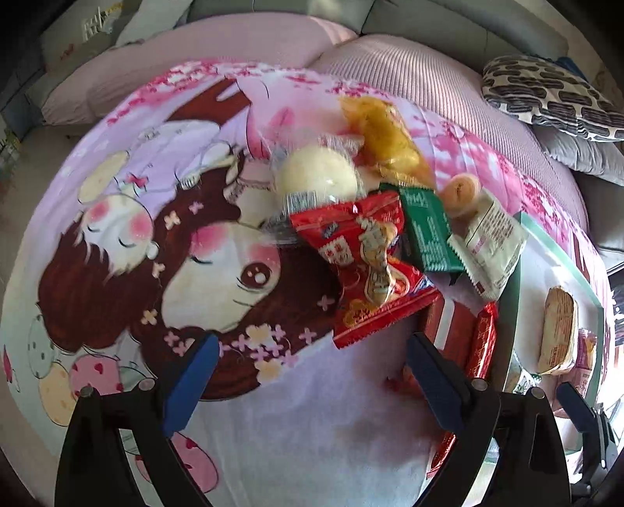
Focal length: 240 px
Find the distance between the spot at pixel <297, 326> and the camera. Use millimeters. Roughly is fine. Just the number.
146
Between the spot at pixel <146, 352> and the spot at pixel <153, 98>, what's closest to the camera?
spot at pixel <146, 352>
What is the depth value of the spot at pixel <191, 156> in millimeters? Roughly is fine. Just the number.
173
does the spot at pixel <382, 357> sit further than 84 mm away from the lens
Reply YES or NO.
YES
the depth at the spot at pixel <213, 292> in millimeters? Roughly is fine. Just the number.
149
Please report the distance between the lens and the spot at pixel <188, 231>. Use millimeters. Roughly is fine. Just the number.
161
Distance of the spot at pixel <153, 98> relative to the spot at pixel <382, 357> in millimeters? Roughly is fine. Just the number.
383
